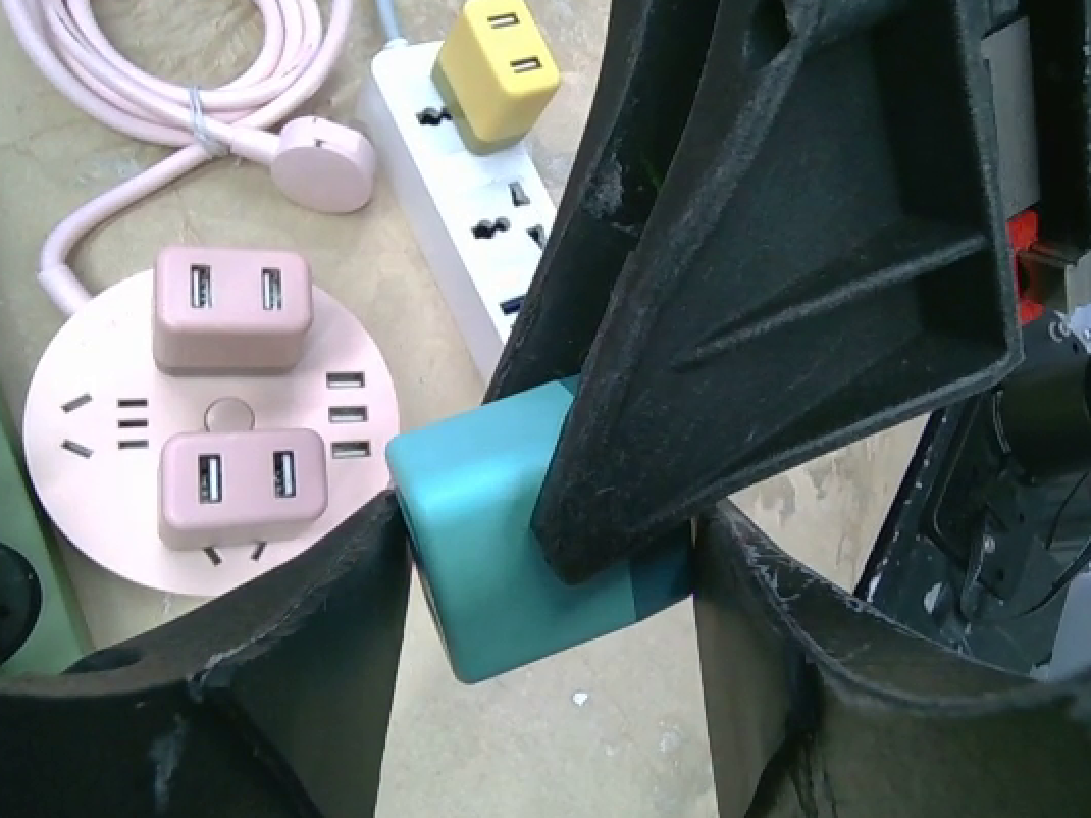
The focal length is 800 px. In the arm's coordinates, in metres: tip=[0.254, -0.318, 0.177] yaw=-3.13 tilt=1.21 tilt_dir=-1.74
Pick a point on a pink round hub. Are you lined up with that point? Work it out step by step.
Pink round hub: at (90, 427)
Going straight down, the gripper lands at: (555, 509)
Offset right in the picture ≈ -0.092 m
Offset up in the picture ≈ 0.035 m
Picture right, in the arm's axes = (cos(yaw), sin(yaw)) = (cos(-3.13), sin(-3.13)) = (-1.000, -0.012)
Picture up, in the arm's axes = (-sin(yaw), cos(yaw)) = (0.012, -1.000)
Move = offset right × picture right + offset up × picture up = -0.092 × (-1.000, -0.012) + 0.035 × (0.012, -1.000) = (0.092, -0.034) m
Goal = tip + move = (0.254, -0.318) + (0.092, -0.034) = (0.346, -0.352) m
Length of the move = √(0.092² + (-0.034)²) = 0.098 m
Lined up (within 0.02 m)? 0.098 ≥ 0.02, so no
